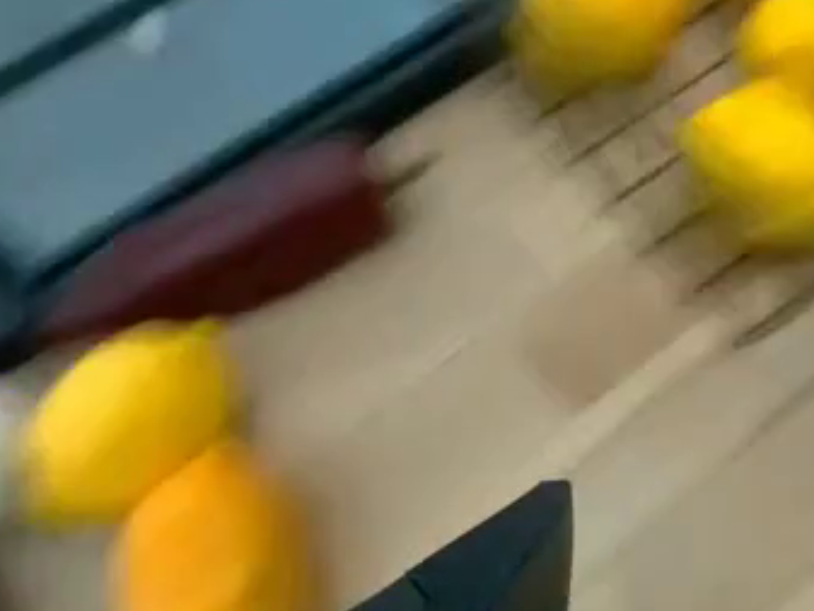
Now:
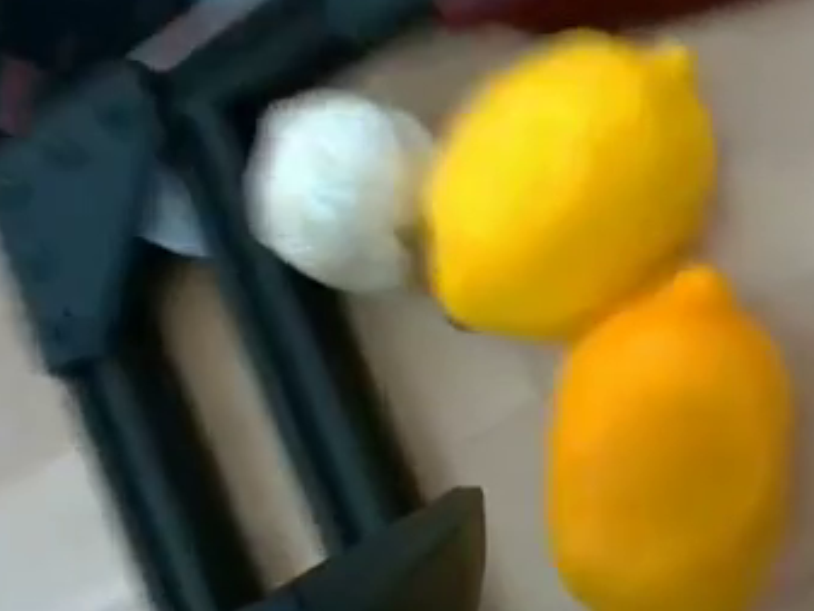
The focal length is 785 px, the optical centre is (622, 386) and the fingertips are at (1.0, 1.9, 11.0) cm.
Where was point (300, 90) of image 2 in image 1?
out of view
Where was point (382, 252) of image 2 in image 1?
out of view
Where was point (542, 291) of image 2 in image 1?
[109, 479]
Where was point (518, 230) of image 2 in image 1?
[88, 444]
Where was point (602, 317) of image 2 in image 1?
[154, 487]
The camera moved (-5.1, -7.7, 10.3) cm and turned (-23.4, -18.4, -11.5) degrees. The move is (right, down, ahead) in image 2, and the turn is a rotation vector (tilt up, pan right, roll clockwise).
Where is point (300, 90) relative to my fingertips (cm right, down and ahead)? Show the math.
Same point in image 1: out of view, so can't triangulate
Depth by eye: about 19.6 cm
Right of the camera = (x - centre x) * depth / focal length = (300 - 622) * 19.6 / 785 = -8.0 cm
Down from the camera = (y - centre y) * depth / focal length = (90 - 386) * 19.6 / 785 = -7.4 cm
Offset = (right, down, depth) - fingertips = (-8.0, -7.4, 19.6) - (1.0, 1.9, 11.0) = (-9.0, -9.3, 8.6) cm
Is that point where the fingertips would close? no
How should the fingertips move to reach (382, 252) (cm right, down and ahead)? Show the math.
Same point in image 1: out of view, so can't triangulate
Depth by eye: about 16.1 cm
Right of the camera = (x - centre x) * depth / focal length = (382 - 622) * 16.1 / 785 = -4.9 cm
Down from the camera = (y - centre y) * depth / focal length = (252 - 386) * 16.1 / 785 = -2.7 cm
Offset = (right, down, depth) - fingertips = (-4.9, -2.7, 16.1) - (1.0, 1.9, 11.0) = (-5.9, -4.6, 5.1) cm
Is that point where the fingertips would close? no
